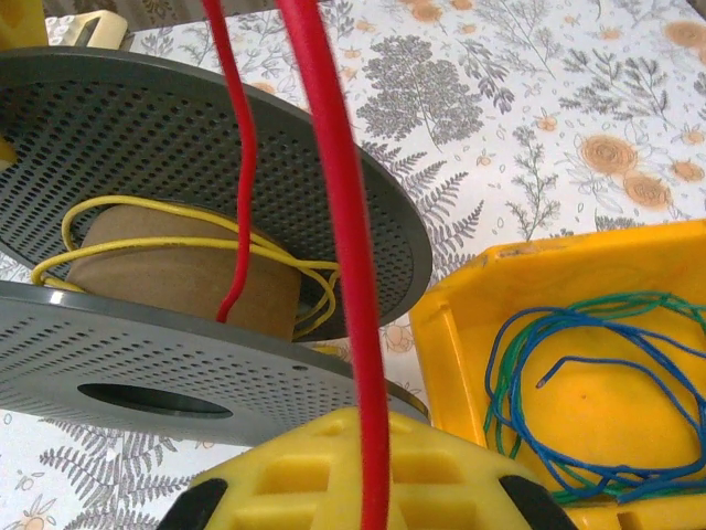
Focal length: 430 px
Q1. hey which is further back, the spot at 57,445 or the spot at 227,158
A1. the spot at 57,445

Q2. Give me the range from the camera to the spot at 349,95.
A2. 38.8 cm

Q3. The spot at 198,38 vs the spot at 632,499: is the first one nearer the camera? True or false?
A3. false

